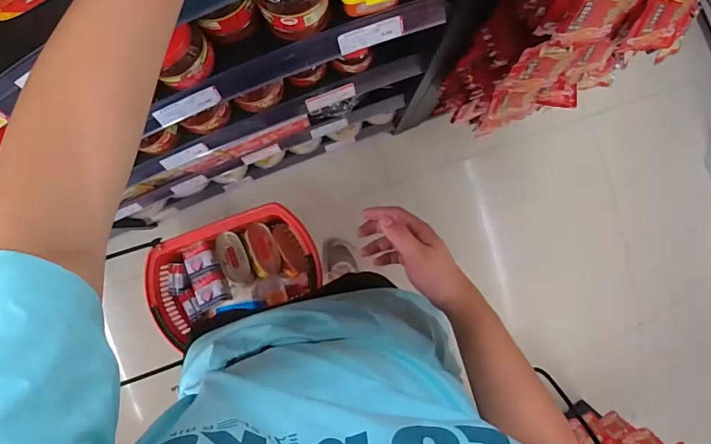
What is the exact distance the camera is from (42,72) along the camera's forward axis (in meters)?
0.22

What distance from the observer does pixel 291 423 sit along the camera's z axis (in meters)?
0.31

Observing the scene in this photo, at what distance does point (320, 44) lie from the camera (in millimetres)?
589

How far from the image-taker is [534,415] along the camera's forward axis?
0.44 m

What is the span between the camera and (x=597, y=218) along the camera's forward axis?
1.47 m

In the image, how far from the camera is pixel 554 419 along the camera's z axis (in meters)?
0.44

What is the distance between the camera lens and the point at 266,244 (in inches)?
47.33

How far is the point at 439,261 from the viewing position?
0.52 metres

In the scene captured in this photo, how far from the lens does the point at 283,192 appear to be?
153.9 centimetres
